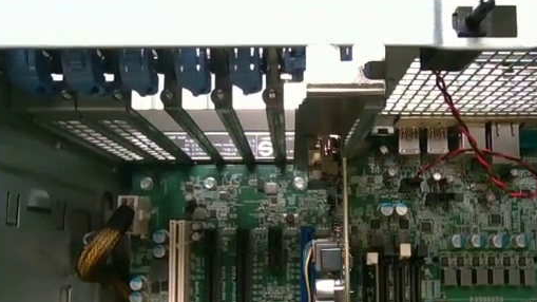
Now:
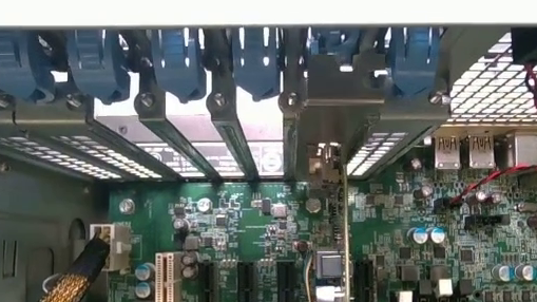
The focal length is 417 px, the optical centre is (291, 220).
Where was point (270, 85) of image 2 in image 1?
[255, 83]
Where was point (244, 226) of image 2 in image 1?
[242, 201]
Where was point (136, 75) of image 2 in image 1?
[162, 76]
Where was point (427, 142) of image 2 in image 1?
[390, 131]
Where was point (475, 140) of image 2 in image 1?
[432, 131]
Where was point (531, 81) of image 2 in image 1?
[440, 83]
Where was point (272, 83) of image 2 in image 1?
[257, 83]
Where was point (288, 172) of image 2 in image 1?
[278, 156]
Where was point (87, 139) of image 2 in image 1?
[123, 124]
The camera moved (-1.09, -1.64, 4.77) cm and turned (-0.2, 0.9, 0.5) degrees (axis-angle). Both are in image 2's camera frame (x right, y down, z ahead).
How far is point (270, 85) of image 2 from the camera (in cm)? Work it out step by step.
Match in image 1: (255, 83)
Lens distortion: small
Without the rotation = (255, 83) rotated by (0.2, -0.9, -0.5) degrees = (247, 82)
Parallax in x = 247 - 270 = -23 px
Pixels from centre = 247 - 291 = -44 px
Depth = (focal length * move right - pixels from centre * move ahead) / parallax = (417 * (-1.09) - (-44) * 4.77) / (-23) = (-454.53 - (-209.88)) / (-23) = -244.65 / (-23) = 10.6 cm
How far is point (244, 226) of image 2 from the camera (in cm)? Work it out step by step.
Match in image 1: (242, 201)
Lens distortion: small
Without the rotation = (242, 201) rotated by (0.2, -0.9, -0.5) degrees = (235, 200)
Parallax in y = 200 - 226 = -26 px
Pixels from centre = 200 - 220 = -20 px
Depth = (focal length * move down - pixels from centre * move ahead) / parallax = (417 * (-1.64) - (-20) * 4.77) / (-26) = (-683.88 - (-95.4)) / (-26) = -588.48 / (-26) = 22.6 cm
